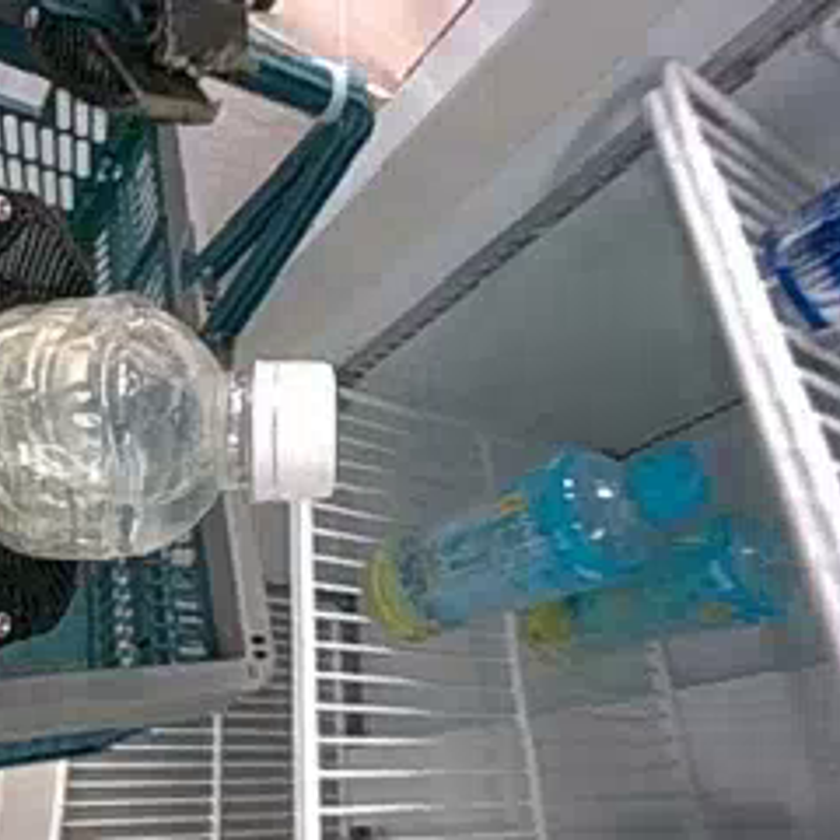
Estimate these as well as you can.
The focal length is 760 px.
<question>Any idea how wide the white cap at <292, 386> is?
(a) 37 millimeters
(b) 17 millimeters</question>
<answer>b</answer>
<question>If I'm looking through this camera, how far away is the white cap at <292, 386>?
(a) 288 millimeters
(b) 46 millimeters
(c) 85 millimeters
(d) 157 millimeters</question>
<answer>d</answer>
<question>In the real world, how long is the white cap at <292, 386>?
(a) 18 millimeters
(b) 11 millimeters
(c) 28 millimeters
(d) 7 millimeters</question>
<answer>c</answer>
